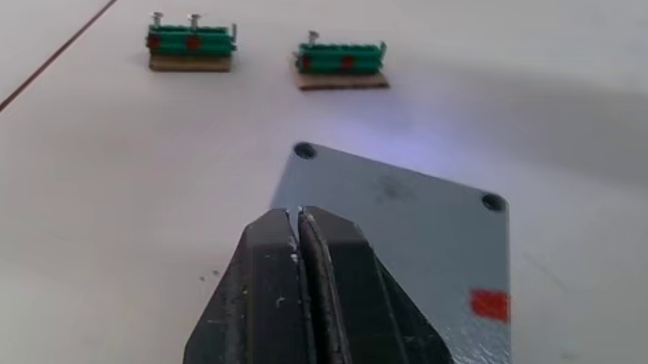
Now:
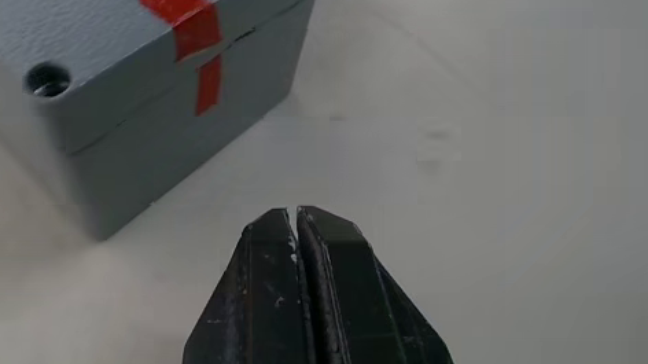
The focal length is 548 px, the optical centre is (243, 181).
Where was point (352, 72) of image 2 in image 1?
hidden
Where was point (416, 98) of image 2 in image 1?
[545, 315]
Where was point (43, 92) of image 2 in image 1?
hidden
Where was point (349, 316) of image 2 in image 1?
on the gripper
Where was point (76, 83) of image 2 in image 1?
hidden
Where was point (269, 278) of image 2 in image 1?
on the gripper
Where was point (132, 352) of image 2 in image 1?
out of view
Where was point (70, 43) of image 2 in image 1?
hidden
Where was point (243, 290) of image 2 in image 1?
on the gripper
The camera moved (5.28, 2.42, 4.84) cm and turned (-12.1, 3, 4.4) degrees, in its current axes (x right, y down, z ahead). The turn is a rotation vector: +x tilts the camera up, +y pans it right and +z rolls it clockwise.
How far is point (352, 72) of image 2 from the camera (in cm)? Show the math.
Same point in image 1: hidden, so can't triangulate
Depth by eye ≈ 17.7 cm
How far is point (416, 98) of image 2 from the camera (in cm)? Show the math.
Same point in image 1: (545, 315)
Lens distortion: small
Without the rotation = (545, 315) rotated by (12.1, -3, -4.4) degrees = (507, 174)
Shift in x = 507 − 416 = 91 px
Pixels from centre = 507 − 243 = 264 px
Depth = (focal length × move right − pixels from centre × move ahead) ÷ shift = (548 × 5.28 − 264 × 4.84) ÷ 91 = (2893.44 − 1277.76) ÷ 91 = 1615.68 ÷ 91 = 17.8 cm
